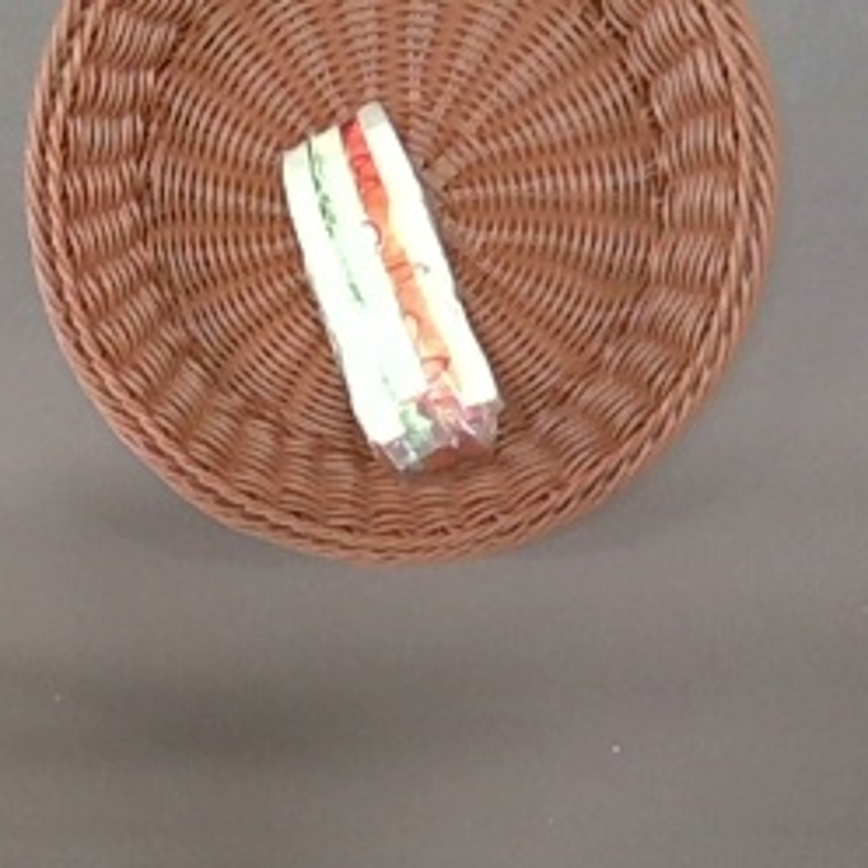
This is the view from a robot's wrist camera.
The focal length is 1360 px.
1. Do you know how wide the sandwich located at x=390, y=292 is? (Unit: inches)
2.0 in
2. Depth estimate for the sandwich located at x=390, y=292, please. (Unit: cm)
50.2 cm
